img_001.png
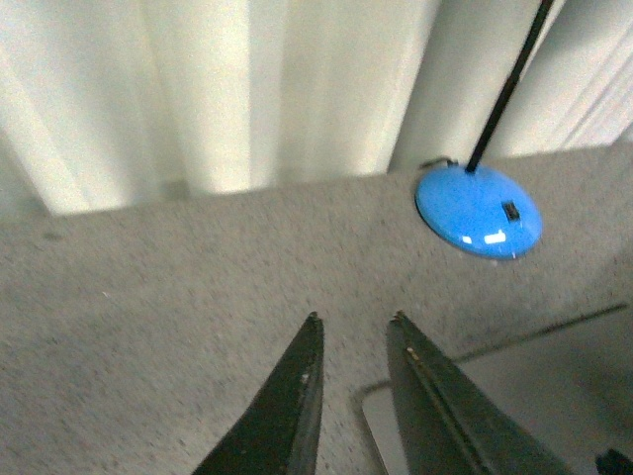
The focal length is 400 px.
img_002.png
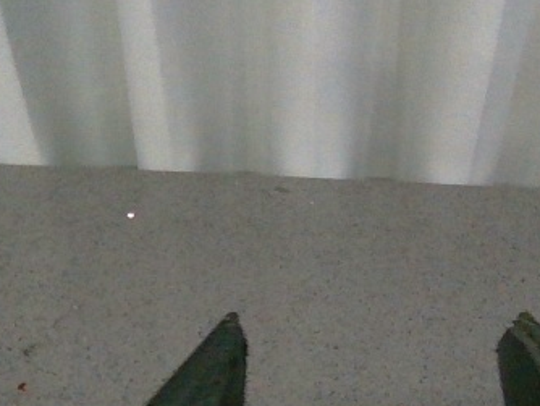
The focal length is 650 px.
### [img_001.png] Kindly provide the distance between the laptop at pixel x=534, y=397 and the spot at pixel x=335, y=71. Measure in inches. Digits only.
12.4

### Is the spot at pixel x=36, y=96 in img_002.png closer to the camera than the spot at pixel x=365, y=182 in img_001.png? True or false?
false

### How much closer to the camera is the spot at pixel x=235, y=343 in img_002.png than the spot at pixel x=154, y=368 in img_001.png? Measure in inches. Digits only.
7.0

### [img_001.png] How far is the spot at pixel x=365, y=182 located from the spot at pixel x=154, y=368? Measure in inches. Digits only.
11.3

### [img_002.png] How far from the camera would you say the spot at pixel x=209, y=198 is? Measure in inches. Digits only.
23.9

